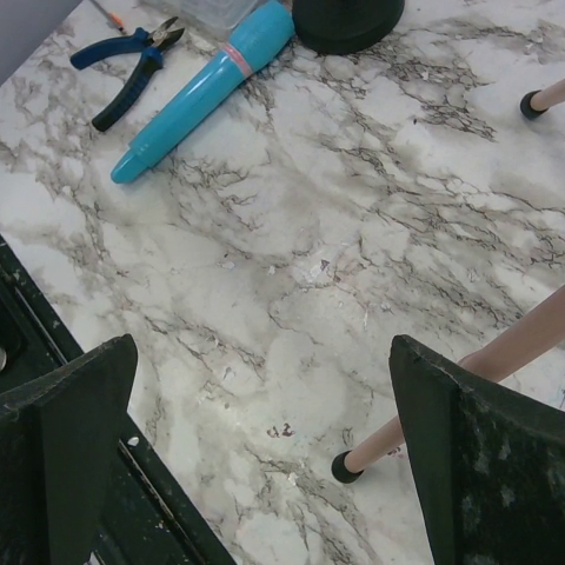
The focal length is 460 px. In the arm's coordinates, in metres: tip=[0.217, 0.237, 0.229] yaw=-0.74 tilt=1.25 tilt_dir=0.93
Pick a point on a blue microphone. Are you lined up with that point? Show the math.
Blue microphone: pixel (265, 32)
Where the gripper would land, going straight down: (358, 412)
Offset right in the image ≈ -0.054 m
Offset up in the image ≈ 0.347 m
Image right, in the arm's axes = (cos(yaw), sin(yaw)) = (cos(-0.74), sin(-0.74)) = (0.738, -0.674)
Image up, in the arm's axes = (-sin(yaw), cos(yaw)) = (0.674, 0.738)
Move = offset right × image right + offset up × image up = -0.054 × (0.738, -0.674) + 0.347 × (0.674, 0.738) = (0.194, 0.292) m
New position = tip + move = (0.217, 0.237) + (0.194, 0.292) = (0.411, 0.529) m
Distance to move = √(0.194² + 0.292²) = 0.351 m
Lined up (within 0.02 m)? 0.351 ≥ 0.02, so no
